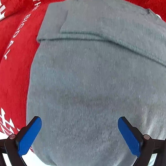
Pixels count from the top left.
- Distance between the red cloth at column 8, row 81 and the spot at column 55, row 120 please
[inches]
= 6.2
- Looking at this photo, what's the depth of the red cloth at column 8, row 81 in inches?
= 6.7
- what is distance of the spot at column 5, row 73 to the camera
[inches]
= 7.0
